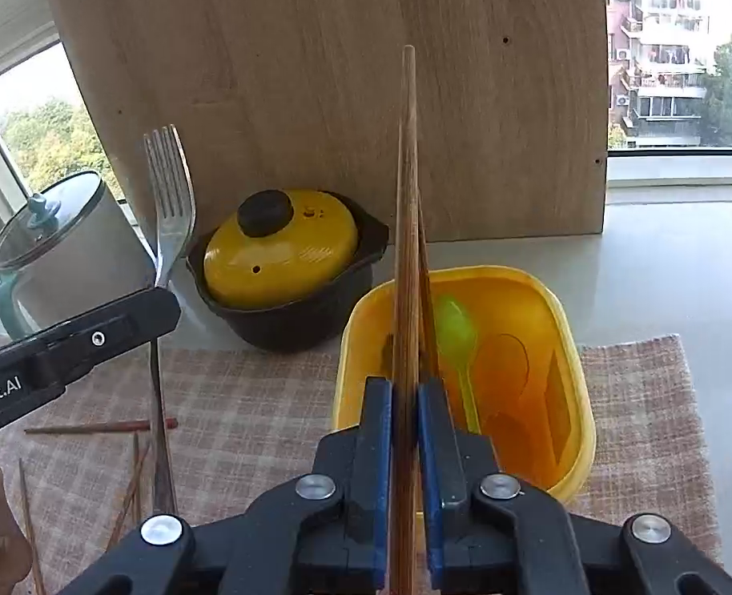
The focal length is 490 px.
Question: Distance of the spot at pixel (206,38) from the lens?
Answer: 16 in

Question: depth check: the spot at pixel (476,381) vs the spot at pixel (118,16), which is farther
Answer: the spot at pixel (118,16)

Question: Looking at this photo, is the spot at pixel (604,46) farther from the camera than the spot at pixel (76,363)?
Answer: yes

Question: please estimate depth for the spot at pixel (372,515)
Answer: 3 in

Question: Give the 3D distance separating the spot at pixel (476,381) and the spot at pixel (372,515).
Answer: 10 in

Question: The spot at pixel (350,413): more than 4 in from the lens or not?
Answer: yes

